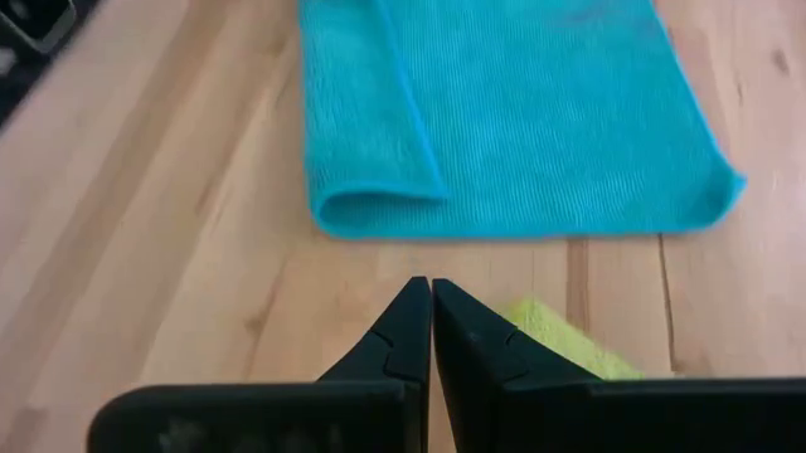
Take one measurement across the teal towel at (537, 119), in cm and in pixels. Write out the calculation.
Actual span ≈ 21.4 cm
Opposite edges: (305, 119), (702, 119)
Span in pixels = 702 − 305 = 397 px
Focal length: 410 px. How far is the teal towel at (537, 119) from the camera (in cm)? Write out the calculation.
Distance = focal length × actual span ÷ span in pixels = 410 × 21.4 ÷ 397 = 22.1 cm
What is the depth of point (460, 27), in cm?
25.9
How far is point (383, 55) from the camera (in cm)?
24.5
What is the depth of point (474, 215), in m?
0.200
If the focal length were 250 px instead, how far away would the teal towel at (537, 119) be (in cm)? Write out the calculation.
Distance = focal length × actual span ÷ span in pixels = 250 × 21.4 ÷ 397 = 13.5 cm
